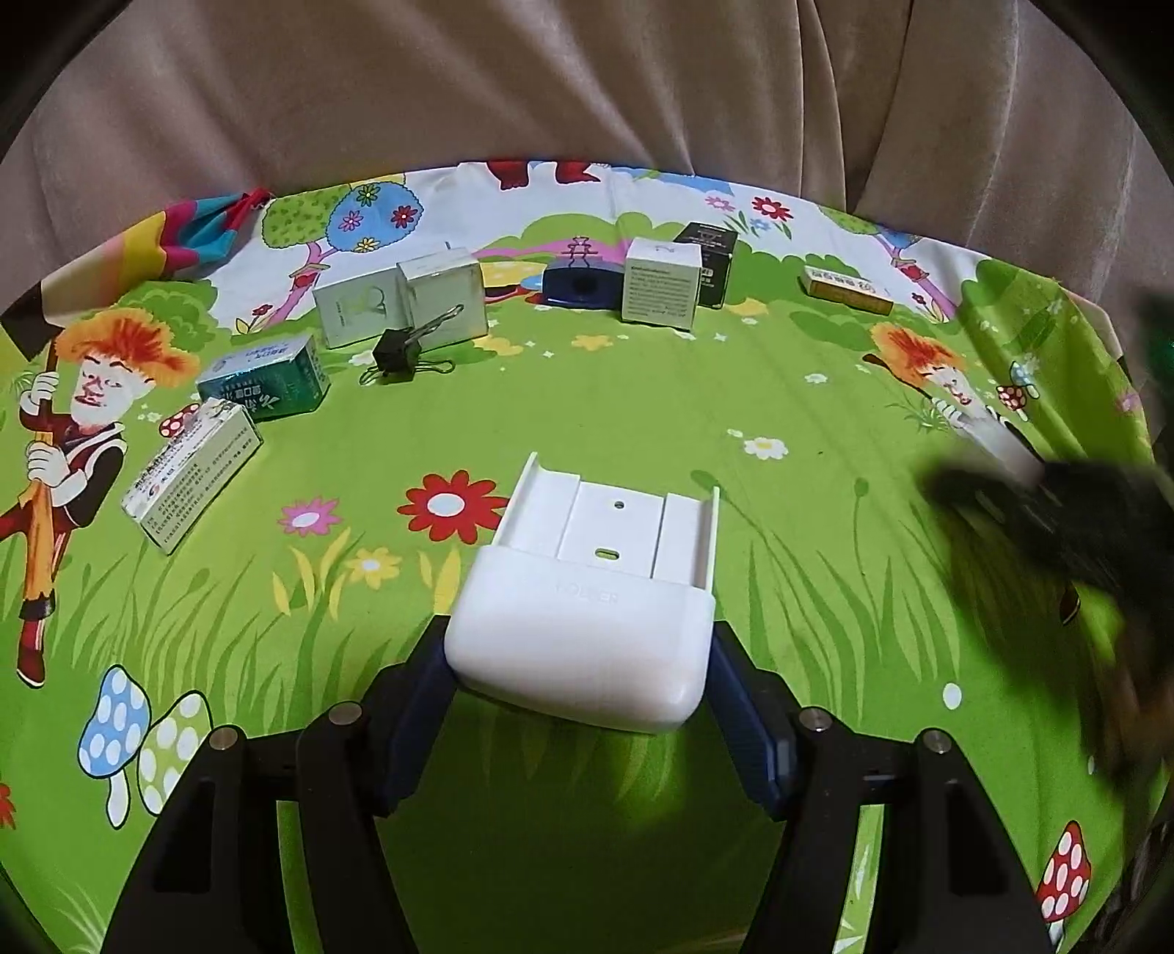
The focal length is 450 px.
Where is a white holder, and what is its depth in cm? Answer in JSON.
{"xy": [588, 639], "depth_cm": 9.4}
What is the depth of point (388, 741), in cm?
6.7
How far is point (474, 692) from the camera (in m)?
0.11
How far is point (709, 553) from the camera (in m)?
0.11
